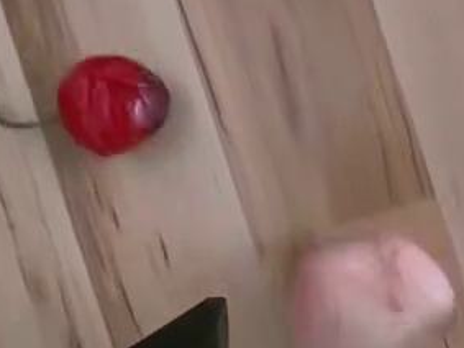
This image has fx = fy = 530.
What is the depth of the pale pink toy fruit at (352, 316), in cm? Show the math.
True size ~ 3.3 cm
Opposite edges: (293, 325), (455, 303)
Apparent size = sqrt((455 - 293)**2 + (325 - 303)**2) = 163 px
Distance from the camera = focal length * true size / apparent size = 530 * 3.3 / 163 = 10.7 cm
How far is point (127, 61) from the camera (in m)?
0.116
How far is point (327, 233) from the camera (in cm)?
12.5
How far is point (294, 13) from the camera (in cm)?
12.3
